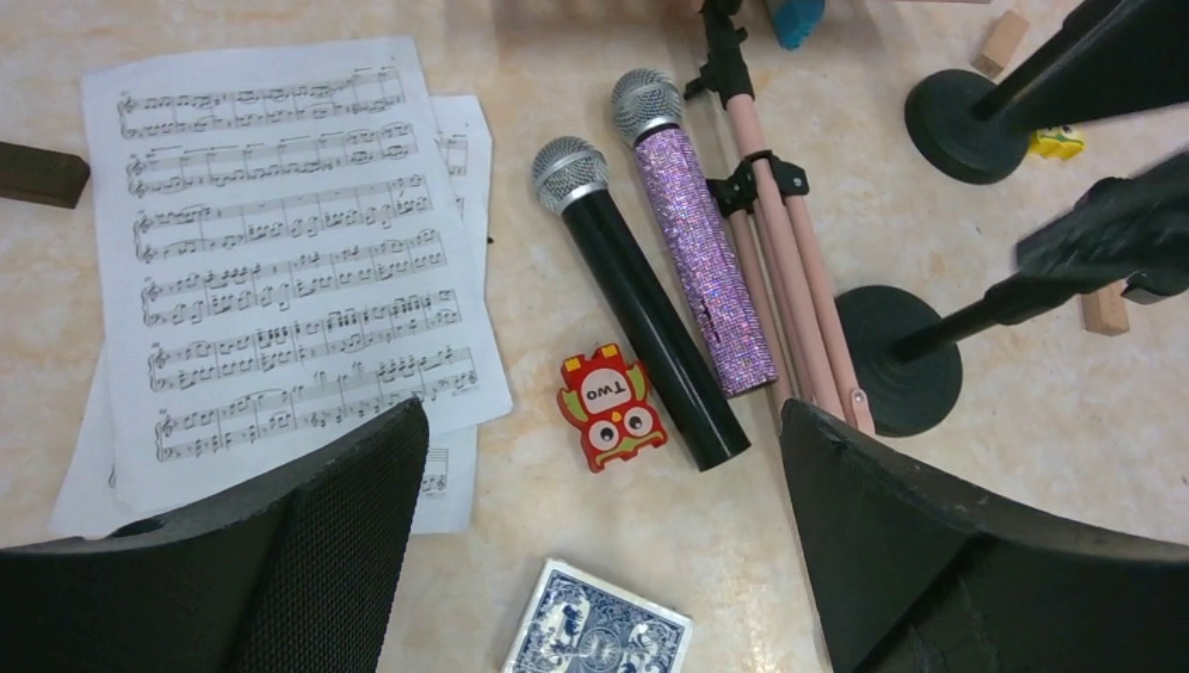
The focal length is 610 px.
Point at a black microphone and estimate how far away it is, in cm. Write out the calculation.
Position in the image: (647, 330)
Edges: (552, 140), (717, 465)
Span in pixels = √((717 - 552)² + (465 - 140)²) = 364 px
Physical span ≈ 22.6 cm
Depth = focal length × physical span / span in pixels = 610 × 22.6 / 364 = 37.9 cm
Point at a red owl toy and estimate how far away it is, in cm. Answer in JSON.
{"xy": [606, 407], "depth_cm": 36.4}
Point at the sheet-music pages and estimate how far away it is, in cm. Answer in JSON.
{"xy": [281, 253], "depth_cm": 37.4}
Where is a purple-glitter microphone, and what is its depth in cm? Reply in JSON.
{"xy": [703, 253], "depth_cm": 39.1}
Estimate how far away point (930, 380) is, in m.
0.418
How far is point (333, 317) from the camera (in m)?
0.368
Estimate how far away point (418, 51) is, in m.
0.444
